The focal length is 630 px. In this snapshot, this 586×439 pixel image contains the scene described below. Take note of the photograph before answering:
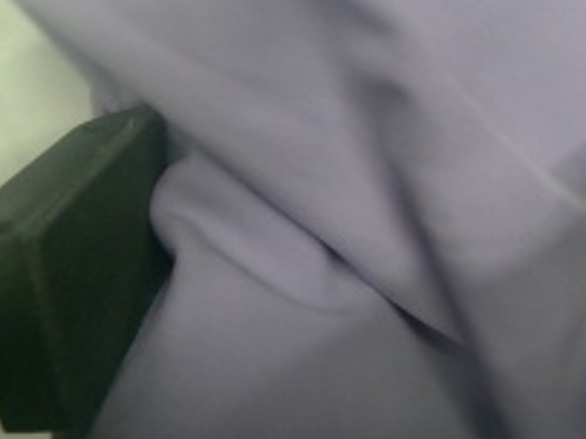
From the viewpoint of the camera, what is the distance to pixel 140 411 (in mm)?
89

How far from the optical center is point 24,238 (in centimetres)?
6.9

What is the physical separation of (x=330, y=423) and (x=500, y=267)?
3.3cm

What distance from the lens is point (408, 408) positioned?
91mm

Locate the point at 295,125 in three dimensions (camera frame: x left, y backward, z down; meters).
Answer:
(-0.001, -0.095, -0.014)

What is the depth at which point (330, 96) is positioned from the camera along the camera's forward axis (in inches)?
3.76

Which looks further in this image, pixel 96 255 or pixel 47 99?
pixel 47 99

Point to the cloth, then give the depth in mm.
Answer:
(471, 128), 94 mm

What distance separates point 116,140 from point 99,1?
23 mm

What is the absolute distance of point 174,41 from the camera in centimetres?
9.5

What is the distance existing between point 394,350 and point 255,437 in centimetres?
2.3

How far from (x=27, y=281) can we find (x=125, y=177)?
21 mm

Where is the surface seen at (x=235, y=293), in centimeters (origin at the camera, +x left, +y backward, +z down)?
(0.8, -9.2, 1.0)

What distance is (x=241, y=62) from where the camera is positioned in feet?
0.313

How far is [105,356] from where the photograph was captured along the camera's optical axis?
0.082 metres

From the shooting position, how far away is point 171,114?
94mm
